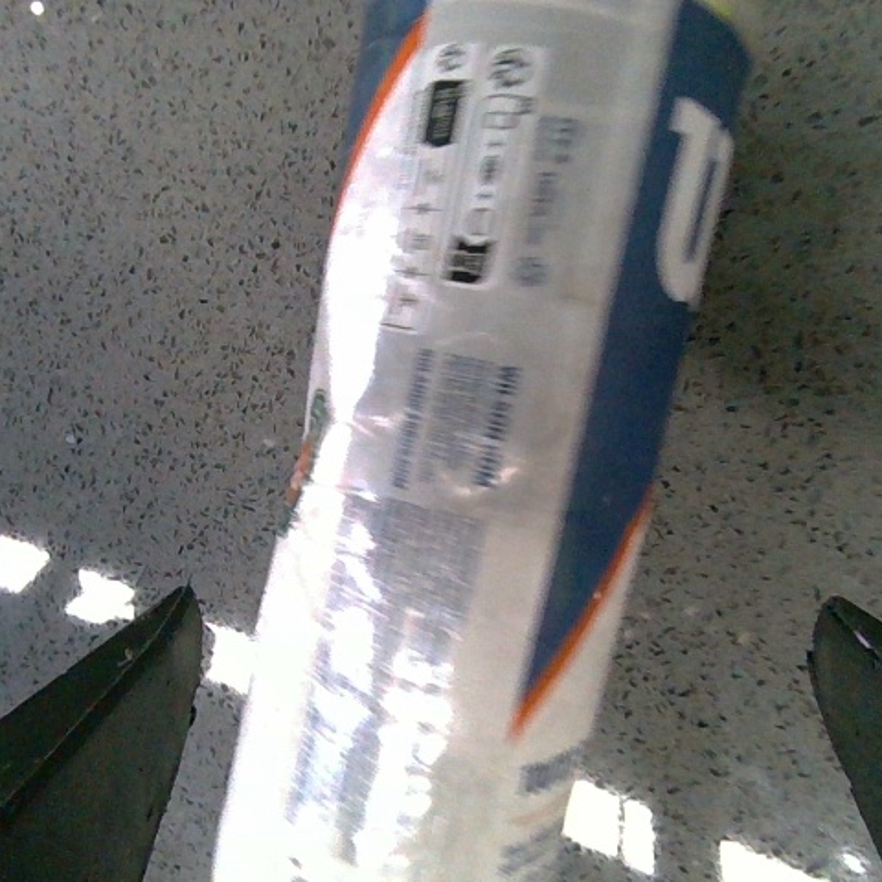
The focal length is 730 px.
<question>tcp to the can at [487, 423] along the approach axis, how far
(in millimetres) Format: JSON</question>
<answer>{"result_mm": 14}</answer>
